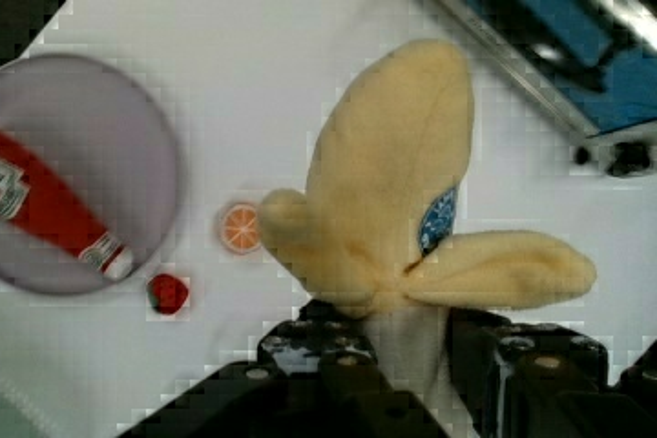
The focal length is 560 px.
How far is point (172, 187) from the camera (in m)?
0.598
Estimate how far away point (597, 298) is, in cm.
60.2
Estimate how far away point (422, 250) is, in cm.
17.0
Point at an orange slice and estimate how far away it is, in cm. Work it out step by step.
Position in the image: (239, 232)
Edge pixels: (236, 205), (241, 252)
Size in pixels = sqrt((241 - 236)^2 + (252 - 205)^2) = 47 px
Real size: about 5.1 cm
Depth = focal length * real size / size in pixels = 560 * 5.1 / 47 = 60.8 cm
